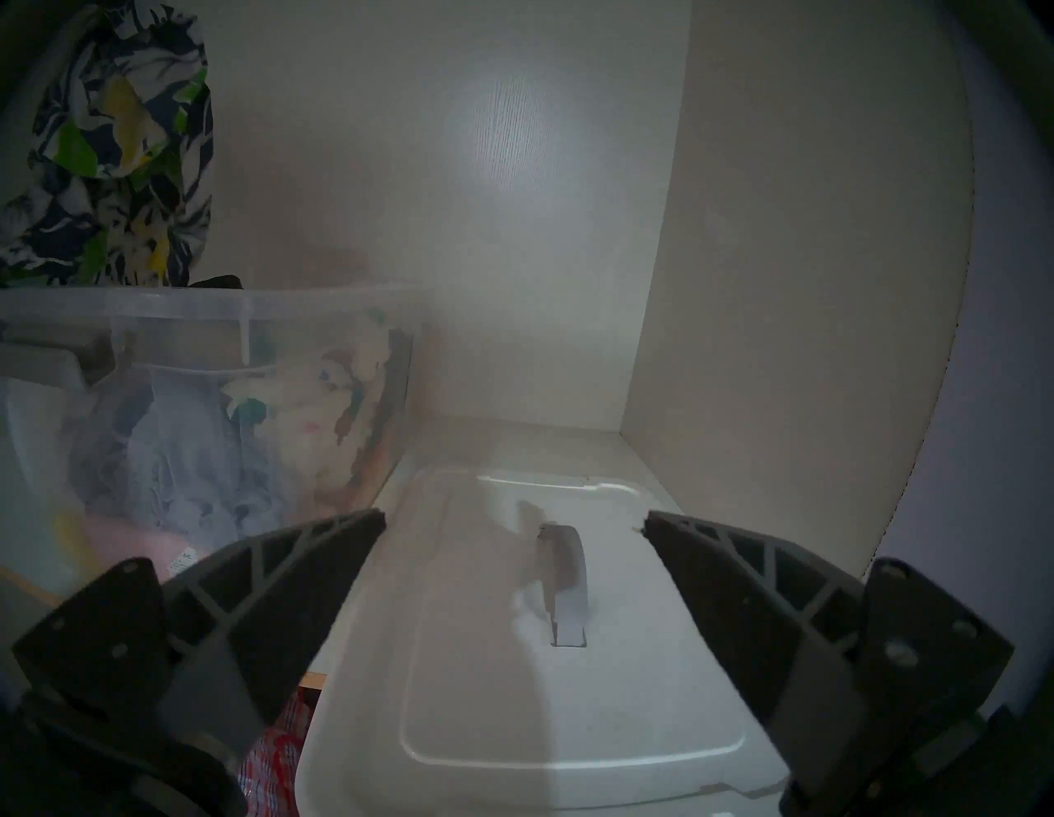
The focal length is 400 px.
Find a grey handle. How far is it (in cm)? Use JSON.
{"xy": [561, 537], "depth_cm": 32.3}
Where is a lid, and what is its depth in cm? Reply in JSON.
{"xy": [459, 704], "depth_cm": 21.6}
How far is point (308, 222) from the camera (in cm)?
61.4
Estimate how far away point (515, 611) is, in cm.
29.6
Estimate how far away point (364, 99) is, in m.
0.559
